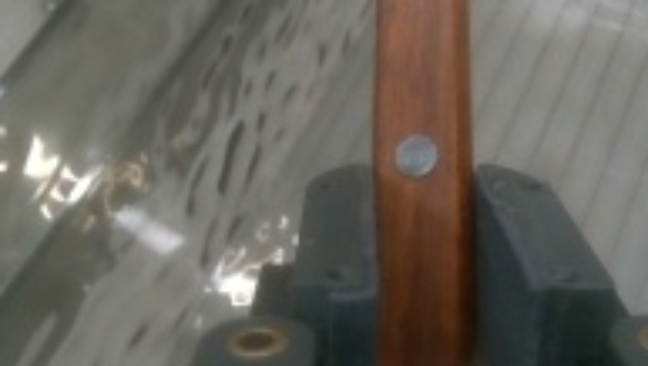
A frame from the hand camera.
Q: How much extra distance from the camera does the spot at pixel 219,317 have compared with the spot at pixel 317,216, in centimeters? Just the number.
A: 12.4
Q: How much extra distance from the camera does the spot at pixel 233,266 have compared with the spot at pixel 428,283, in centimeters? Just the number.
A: 12.6
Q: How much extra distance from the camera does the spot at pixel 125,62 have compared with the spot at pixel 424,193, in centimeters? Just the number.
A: 10.5
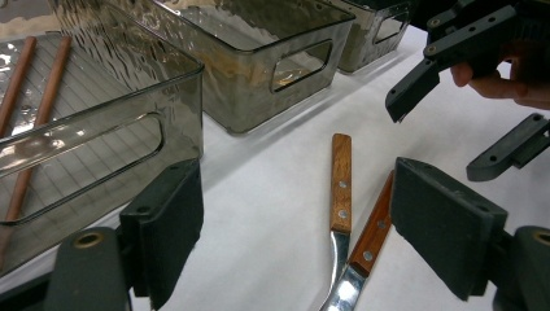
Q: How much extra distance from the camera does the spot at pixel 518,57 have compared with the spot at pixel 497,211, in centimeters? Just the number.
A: 13.0
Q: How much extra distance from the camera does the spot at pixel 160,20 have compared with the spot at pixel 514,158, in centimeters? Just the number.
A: 9.1
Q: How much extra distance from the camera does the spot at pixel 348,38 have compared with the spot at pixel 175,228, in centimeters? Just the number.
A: 24.5
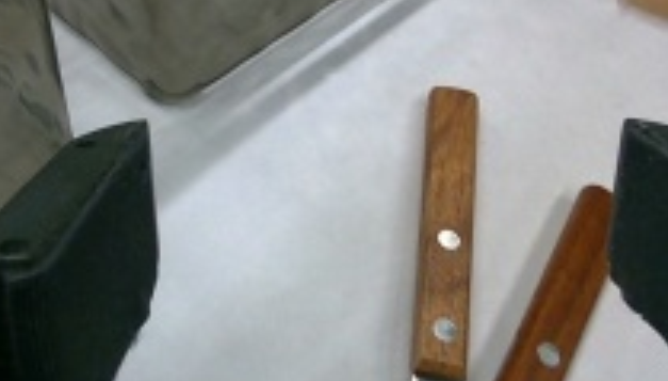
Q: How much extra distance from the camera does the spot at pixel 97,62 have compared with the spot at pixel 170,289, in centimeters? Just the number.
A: 4.1
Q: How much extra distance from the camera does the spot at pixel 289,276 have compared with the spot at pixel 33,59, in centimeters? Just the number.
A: 3.5
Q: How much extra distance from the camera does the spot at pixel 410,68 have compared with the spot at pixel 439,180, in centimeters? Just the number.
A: 4.1
